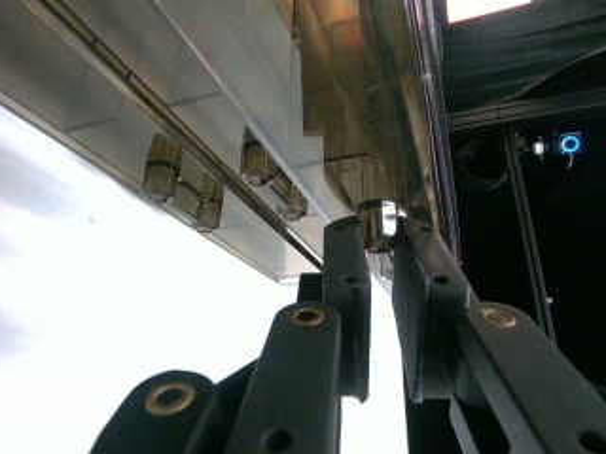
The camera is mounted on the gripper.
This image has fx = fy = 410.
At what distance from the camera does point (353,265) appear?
8.5 centimetres
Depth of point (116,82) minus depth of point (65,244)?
-2.1 centimetres
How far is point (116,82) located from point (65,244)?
5.1 centimetres
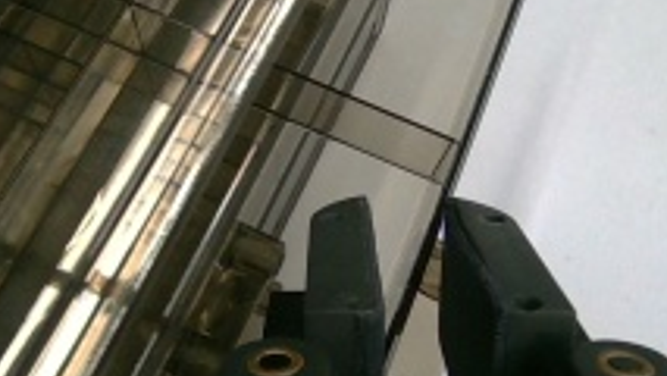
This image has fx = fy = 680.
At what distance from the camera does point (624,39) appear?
25.0 centimetres
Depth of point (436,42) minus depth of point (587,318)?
3.3 centimetres
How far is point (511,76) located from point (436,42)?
2.9 centimetres
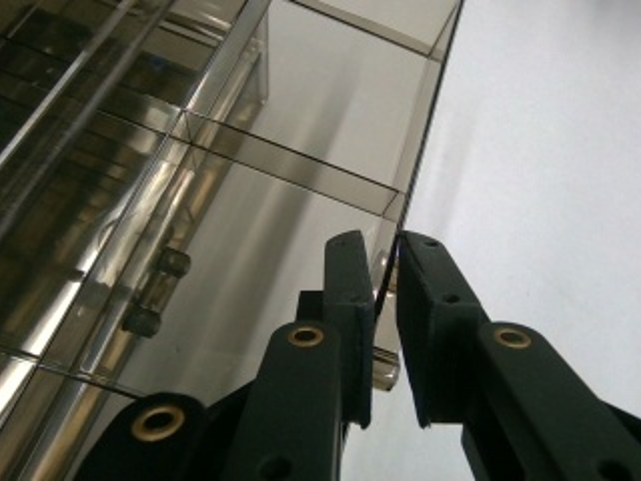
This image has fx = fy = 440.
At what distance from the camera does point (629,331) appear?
21.2 centimetres
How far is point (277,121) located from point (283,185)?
3.8 centimetres
